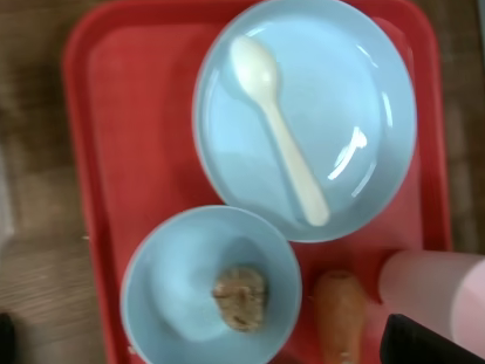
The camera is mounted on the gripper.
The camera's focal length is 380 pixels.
I want to know the distance between the gripper fingertips and the light blue bowl seen at (213,238). Give it in mm. Tell me briefly.
Something like 191 mm.

In the left-right direction, how far is the light blue plate seen at (346,86) from the fingers (mm)? Tell me briefly.
Around 116 mm right.

how far should the hand go to the side and up or down to be in front of the spoon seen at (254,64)
Give it in mm. Tell me briefly.
Just 39 mm right and 38 mm up.

Looking down the gripper's axis, how far ahead of the tips is the pink cup (mm)? Tell me briefly.
123 mm or so.

How much lateral travel brings the tool tip in line with the pink cup (mm)? Tell me briefly.
Close to 173 mm right.

The light blue plate seen at (346,86) — how far ahead of the fingertips along the approach axis (mm)? Answer in a sentence.
The light blue plate seen at (346,86) is 242 mm ahead.

Up or down from the gripper's aim in the wrist cam: how far to the light blue plate seen at (346,86) (mm)? Tell me briefly.
A correction of 20 mm up.

Ignoring left-right and up-down, how far ahead of the fingers along the tool axis is the spoon (mm)? Tell me briefly.
222 mm in the pointing direction.

